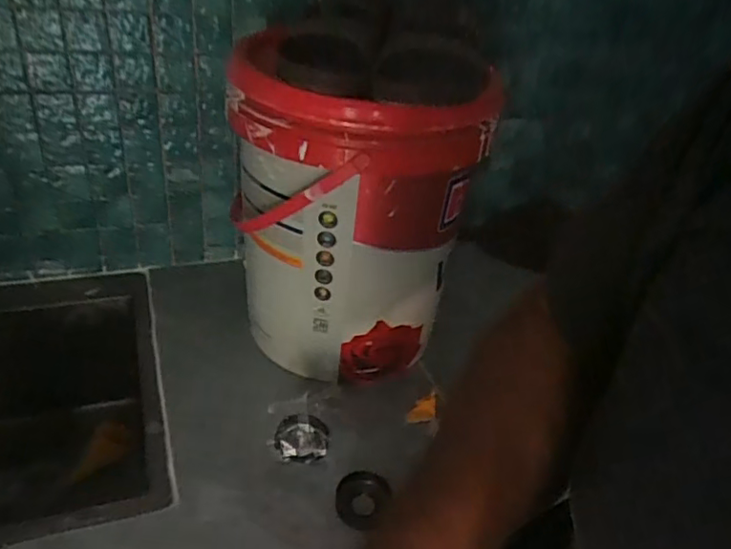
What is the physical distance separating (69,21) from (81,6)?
0.024 m

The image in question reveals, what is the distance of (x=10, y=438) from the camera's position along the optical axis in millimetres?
858

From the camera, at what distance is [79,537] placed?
0.585m

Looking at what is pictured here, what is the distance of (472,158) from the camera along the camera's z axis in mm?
664

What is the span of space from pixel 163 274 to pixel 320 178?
16.95 inches

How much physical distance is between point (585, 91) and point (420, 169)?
669 mm

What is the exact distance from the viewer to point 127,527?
1.968 ft

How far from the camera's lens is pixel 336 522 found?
620 millimetres

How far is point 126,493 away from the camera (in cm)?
89.5

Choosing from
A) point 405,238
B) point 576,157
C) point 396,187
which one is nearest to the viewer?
point 396,187

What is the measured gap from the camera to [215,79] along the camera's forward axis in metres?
0.816

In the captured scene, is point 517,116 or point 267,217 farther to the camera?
point 517,116

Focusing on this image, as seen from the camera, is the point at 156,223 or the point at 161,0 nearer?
the point at 161,0

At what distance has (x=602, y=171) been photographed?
1.203m

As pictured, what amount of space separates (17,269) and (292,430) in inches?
20.76

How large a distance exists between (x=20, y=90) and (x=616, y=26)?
3.323ft

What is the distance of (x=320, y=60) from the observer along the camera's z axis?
0.684 m

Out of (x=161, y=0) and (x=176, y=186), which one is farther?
(x=176, y=186)

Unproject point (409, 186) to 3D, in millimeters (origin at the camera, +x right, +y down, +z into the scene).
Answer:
(46, -92, 626)

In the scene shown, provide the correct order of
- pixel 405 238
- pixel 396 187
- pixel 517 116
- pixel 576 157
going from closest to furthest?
pixel 396 187 < pixel 405 238 < pixel 517 116 < pixel 576 157

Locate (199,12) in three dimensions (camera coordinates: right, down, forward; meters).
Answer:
(-0.211, -0.331, 0.761)

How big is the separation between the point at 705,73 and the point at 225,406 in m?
1.162

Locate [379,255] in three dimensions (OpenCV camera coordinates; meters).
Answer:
(0.016, -0.021, 0.673)
